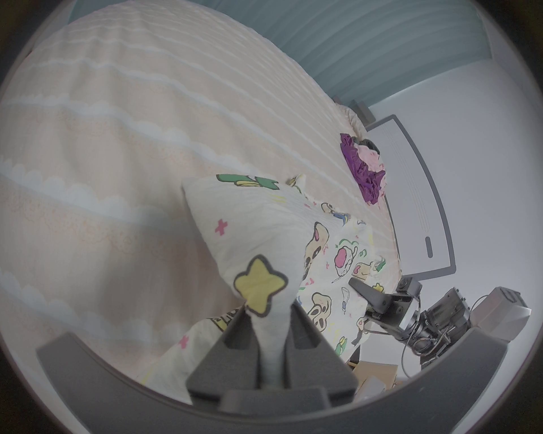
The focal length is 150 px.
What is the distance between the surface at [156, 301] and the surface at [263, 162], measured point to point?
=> Best guess: 6.8 in.
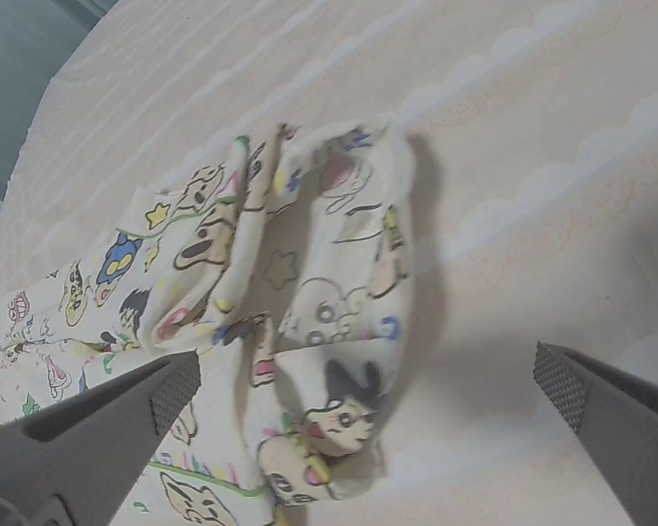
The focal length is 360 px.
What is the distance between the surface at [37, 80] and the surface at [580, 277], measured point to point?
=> Best guess: 82.0 in.
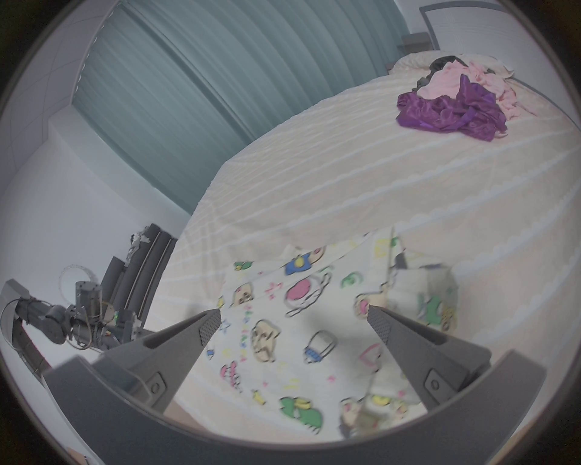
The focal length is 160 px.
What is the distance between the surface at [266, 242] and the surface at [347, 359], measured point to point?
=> Best guess: 9.5 in.
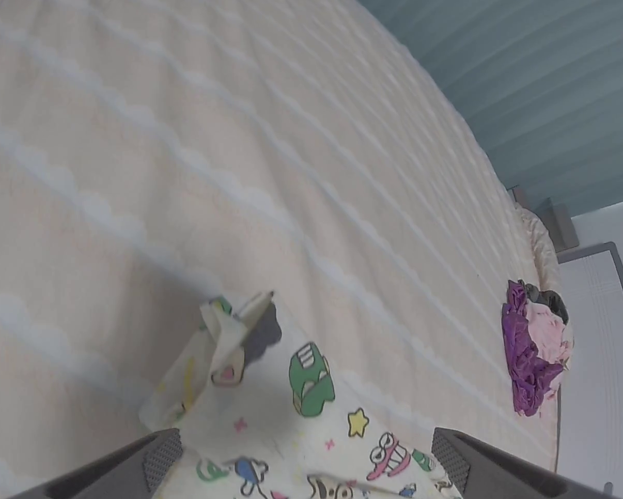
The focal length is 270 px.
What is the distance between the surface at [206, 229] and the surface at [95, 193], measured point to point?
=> Best guess: 3.0 in.
